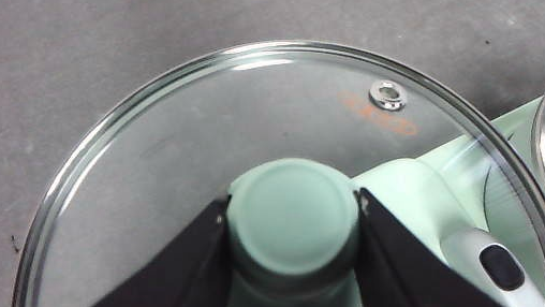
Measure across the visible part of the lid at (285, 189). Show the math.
Real size ≈ 15.2 cm
Edge pixels: (47, 192), (536, 187)
Apparent size = √((536 − 47)² + (192 − 187)²) = 489 px
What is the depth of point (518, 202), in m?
0.15
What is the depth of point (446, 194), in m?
0.16
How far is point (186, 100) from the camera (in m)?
0.17
